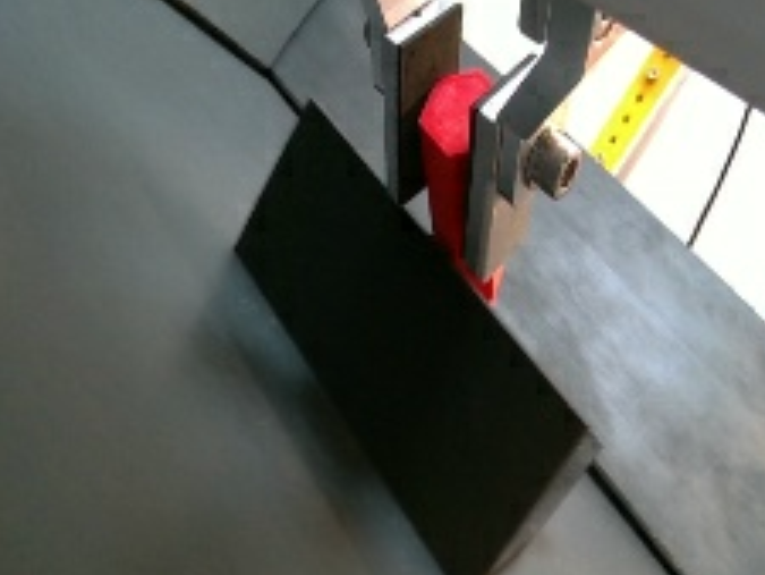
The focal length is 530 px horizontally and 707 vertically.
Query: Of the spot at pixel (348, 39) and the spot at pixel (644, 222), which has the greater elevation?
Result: spot at pixel (644, 222)
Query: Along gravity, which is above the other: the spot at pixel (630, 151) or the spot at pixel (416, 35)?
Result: spot at pixel (630, 151)
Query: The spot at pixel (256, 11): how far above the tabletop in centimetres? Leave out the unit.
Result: 3.3
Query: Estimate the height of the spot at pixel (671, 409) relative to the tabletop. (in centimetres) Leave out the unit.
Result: 5.7
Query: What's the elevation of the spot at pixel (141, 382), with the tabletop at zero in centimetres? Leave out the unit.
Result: 0.0
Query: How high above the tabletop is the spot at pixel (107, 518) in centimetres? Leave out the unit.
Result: 0.0
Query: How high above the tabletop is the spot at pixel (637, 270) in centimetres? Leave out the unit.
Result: 10.4
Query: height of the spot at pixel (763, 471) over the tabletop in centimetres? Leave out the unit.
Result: 7.2
